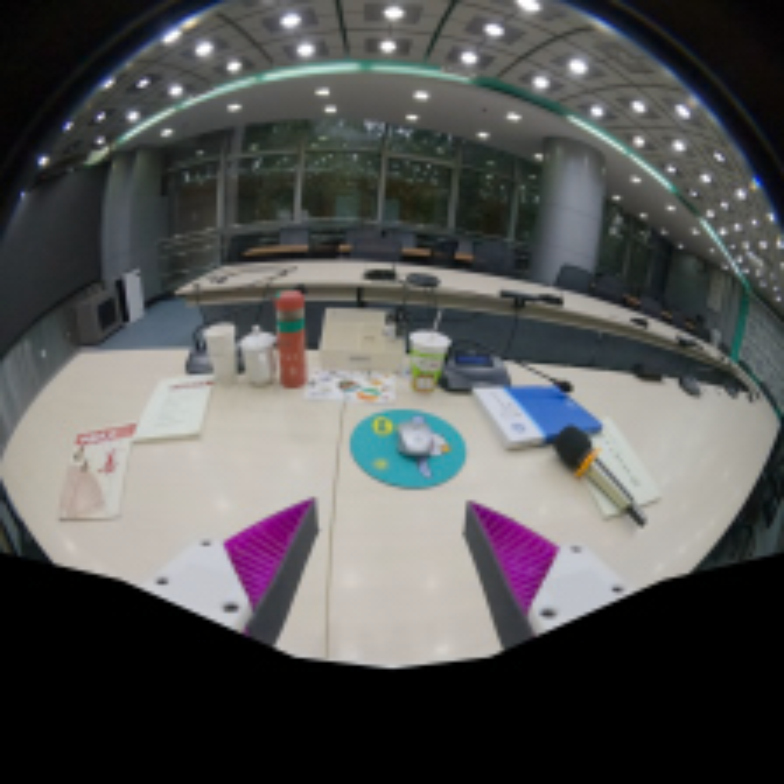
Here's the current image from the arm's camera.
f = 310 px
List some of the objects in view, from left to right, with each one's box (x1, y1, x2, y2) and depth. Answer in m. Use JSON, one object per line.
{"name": "white paper cup", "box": [203, 322, 238, 385], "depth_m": 0.624}
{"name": "white lidded mug", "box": [242, 326, 276, 385], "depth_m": 0.640}
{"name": "red thermos bottle", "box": [276, 290, 308, 388], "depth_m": 0.607}
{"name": "beige box", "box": [318, 308, 406, 371], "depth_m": 0.810}
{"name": "teal round mat", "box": [350, 410, 466, 490], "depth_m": 0.571}
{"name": "gray computer mouse", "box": [399, 416, 434, 458], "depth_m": 0.556}
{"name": "white paper cup", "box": [410, 329, 452, 392], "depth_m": 0.651}
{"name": "blue and white book", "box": [472, 385, 602, 448], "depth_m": 0.644}
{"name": "black microphone", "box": [553, 427, 648, 525], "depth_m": 0.512}

